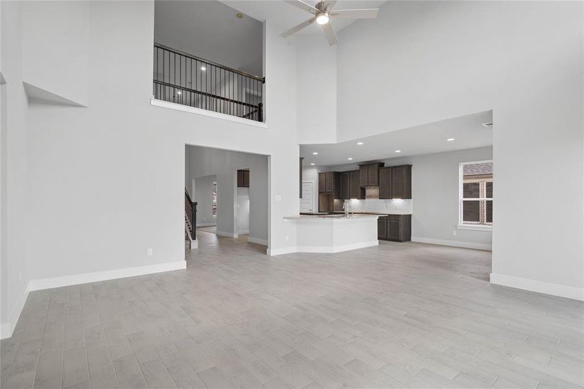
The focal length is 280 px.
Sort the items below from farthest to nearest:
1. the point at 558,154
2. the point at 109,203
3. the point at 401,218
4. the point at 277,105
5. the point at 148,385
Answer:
the point at 401,218
the point at 277,105
the point at 109,203
the point at 558,154
the point at 148,385

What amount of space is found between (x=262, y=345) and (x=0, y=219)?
254cm

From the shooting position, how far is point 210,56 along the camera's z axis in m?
8.30

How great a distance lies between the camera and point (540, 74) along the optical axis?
12.4 ft

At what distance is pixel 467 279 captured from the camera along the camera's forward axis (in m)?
4.38

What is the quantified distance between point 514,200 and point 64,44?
6.43 metres

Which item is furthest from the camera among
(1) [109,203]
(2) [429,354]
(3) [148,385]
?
(1) [109,203]

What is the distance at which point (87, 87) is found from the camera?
4.14 meters

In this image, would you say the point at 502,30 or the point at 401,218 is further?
the point at 401,218

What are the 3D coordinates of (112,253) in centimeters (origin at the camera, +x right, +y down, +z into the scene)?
(-274, 90, 434)

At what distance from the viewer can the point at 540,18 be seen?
12.3 feet

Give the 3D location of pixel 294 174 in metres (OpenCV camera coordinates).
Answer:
(0.06, -0.47, 6.77)

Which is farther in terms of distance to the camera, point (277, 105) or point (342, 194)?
point (342, 194)

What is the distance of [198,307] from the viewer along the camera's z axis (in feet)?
10.6

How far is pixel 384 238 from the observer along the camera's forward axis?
8883mm

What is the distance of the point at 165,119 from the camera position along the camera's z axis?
4.88 metres

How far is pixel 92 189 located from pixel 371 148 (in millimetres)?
5974

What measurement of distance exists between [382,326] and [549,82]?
3821 millimetres

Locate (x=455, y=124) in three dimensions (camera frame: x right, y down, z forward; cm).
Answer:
(293, -124, 509)

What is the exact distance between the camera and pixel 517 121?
397cm

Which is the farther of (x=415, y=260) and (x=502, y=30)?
(x=415, y=260)

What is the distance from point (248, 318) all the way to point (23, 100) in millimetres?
3598

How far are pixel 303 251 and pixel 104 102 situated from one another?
4.76 metres
